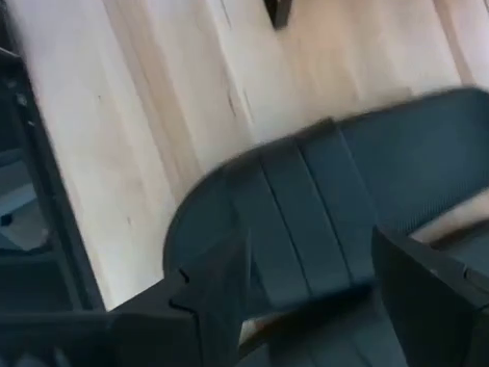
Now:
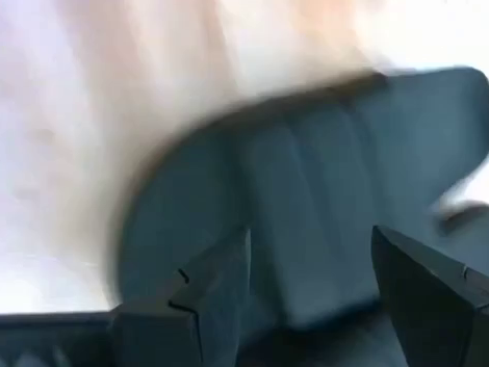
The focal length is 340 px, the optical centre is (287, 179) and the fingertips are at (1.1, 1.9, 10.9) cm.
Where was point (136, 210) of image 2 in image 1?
[179, 224]
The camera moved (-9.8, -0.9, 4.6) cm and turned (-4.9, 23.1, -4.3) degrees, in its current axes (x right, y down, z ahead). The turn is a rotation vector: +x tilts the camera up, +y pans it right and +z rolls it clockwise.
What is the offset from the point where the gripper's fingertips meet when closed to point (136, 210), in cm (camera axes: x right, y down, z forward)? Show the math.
In image 1: (179, 224)
Lens distortion: small
Without the rotation = (179, 224) rotated by (4.9, -23.1, 4.3) degrees = (-7, 186)
Parallax in x = -7 - 136 = -143 px
Pixels from centre = -7 - 287 = -294 px
Depth = (focal length × move right - pixels from centre × move ahead) / parallax = (340 × (-9.8) - (-294) × 4.6) / (-143) = (-3332 - (-1352.4)) / (-143) = -1979.6 / (-143) = 13.8 cm
Right of the camera = (x - centre x) × depth / focal length = (136 - 287) × 13.8 / 340 = -6.1 cm
Down from the camera = (y - centre y) × depth / focal length = (210 - 179) × 13.8 / 340 = 1.3 cm
From the fingertips = (right, down, depth) - fingertips = (-6.1, 1.3, 13.8) - (1.1, 1.9, 10.9) = (-7.2, -0.6, 2.9) cm
Would the fingertips close on that exact spot? no
